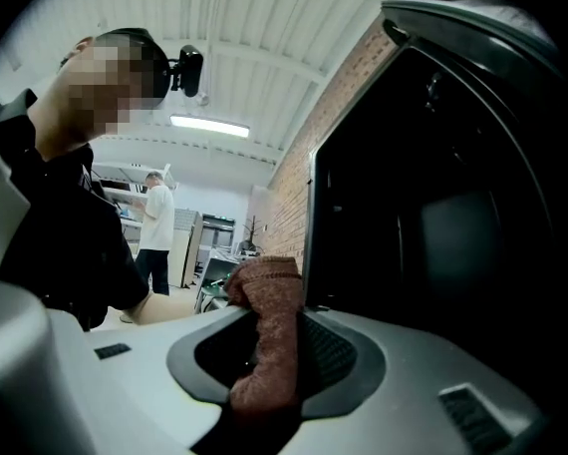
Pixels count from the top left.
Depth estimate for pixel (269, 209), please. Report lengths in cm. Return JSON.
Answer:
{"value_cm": 259.1}
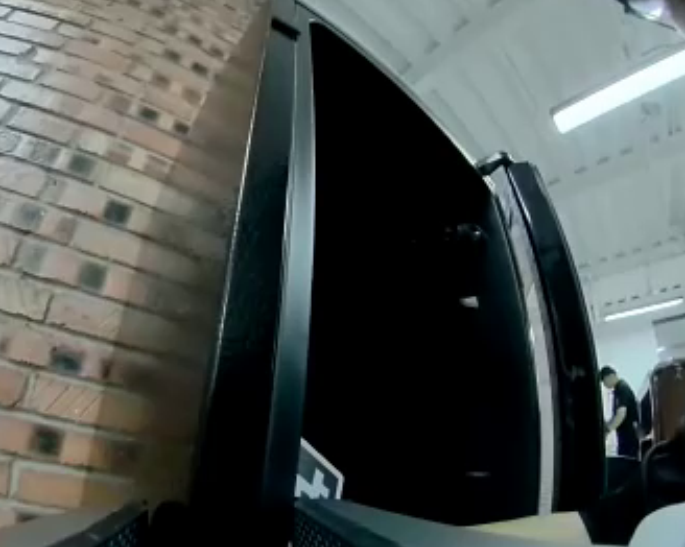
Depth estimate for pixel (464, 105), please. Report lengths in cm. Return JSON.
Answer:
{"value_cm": 214.1}
